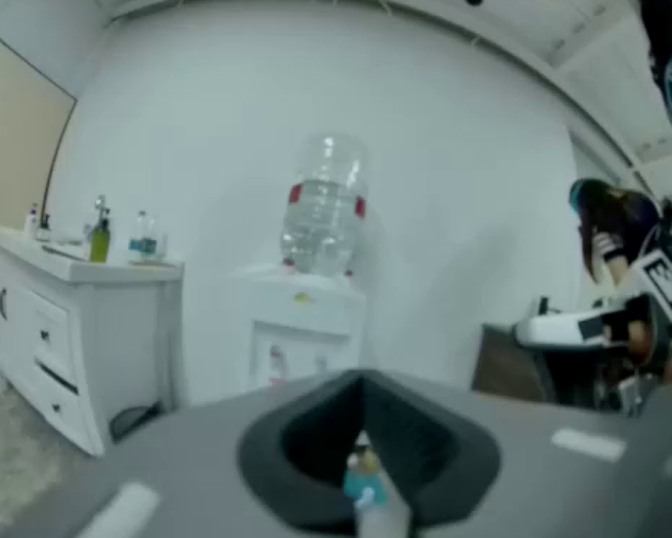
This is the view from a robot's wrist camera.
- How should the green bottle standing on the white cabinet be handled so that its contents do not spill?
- Grip its body and keep it upright
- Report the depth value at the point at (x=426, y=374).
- Approx. 87.2cm
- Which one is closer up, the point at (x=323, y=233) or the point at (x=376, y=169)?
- The point at (x=323, y=233)
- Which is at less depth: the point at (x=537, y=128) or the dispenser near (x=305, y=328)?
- The dispenser near (x=305, y=328)
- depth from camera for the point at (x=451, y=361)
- Approx. 87.9cm
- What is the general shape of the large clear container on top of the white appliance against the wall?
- Roughly cylindrical
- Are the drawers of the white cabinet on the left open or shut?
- Mostly shut
